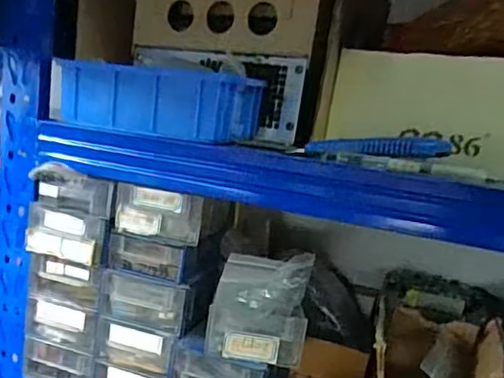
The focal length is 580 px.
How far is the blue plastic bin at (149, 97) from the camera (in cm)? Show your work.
Opposite edges: (59, 94), (259, 112)
Actual size ≈ 21.6 cm
Size in the image = √((259 − 59)² + (112 − 94)²) = 201 px
Distance from the camera = focal length × actual size ÷ size in the image = 580 × 21.6 ÷ 201 = 62.3 cm
